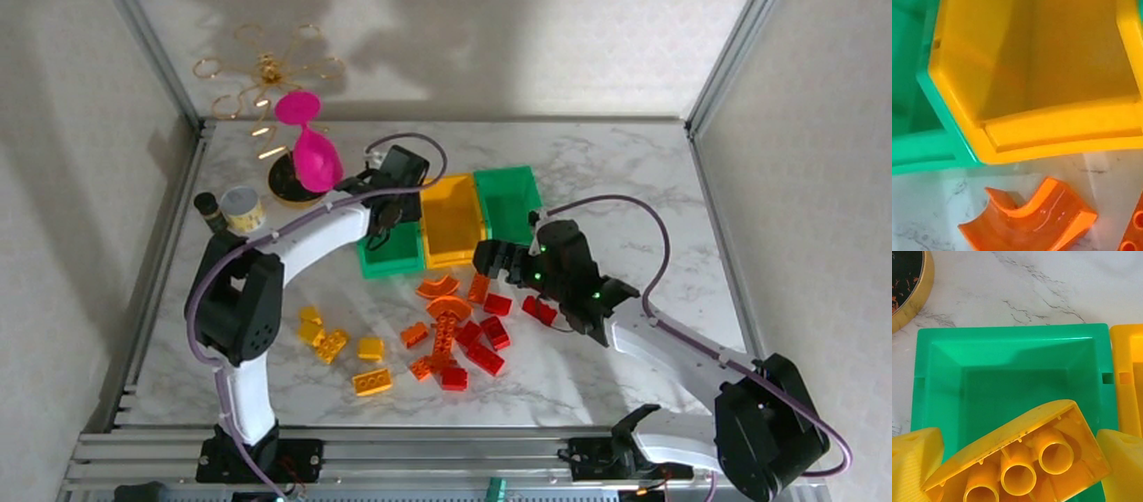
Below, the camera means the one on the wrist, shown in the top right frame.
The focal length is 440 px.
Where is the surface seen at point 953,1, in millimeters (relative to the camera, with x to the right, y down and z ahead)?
(-36, -71, 247)

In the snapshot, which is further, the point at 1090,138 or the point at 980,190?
the point at 980,190

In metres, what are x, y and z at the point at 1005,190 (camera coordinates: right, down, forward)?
(-0.007, 0.042, 0.289)

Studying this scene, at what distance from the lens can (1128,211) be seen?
0.233 meters

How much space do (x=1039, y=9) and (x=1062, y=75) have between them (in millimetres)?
60

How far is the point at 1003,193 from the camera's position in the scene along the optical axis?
0.917 feet

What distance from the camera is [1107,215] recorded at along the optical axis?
0.240 m

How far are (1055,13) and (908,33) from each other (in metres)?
0.135

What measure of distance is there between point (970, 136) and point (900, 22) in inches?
6.21

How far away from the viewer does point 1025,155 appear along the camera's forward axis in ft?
0.809

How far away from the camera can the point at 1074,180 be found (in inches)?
10.17

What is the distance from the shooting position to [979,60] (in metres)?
0.258

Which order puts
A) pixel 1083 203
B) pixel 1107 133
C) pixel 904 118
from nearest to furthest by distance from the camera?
pixel 1107 133, pixel 1083 203, pixel 904 118

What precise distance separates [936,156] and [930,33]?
8.0cm

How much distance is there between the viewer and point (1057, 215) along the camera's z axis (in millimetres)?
245

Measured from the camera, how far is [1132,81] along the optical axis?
9.69 inches

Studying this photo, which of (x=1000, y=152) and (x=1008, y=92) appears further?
(x=1008, y=92)

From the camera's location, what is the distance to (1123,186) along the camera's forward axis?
238 millimetres

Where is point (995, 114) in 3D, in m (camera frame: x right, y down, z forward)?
(-0.013, -0.007, 0.262)

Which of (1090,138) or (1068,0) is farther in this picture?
(1068,0)

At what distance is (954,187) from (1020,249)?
0.278 ft

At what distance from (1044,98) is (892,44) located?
14.5 centimetres

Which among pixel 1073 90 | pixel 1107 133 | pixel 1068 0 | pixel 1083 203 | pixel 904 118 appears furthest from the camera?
pixel 904 118
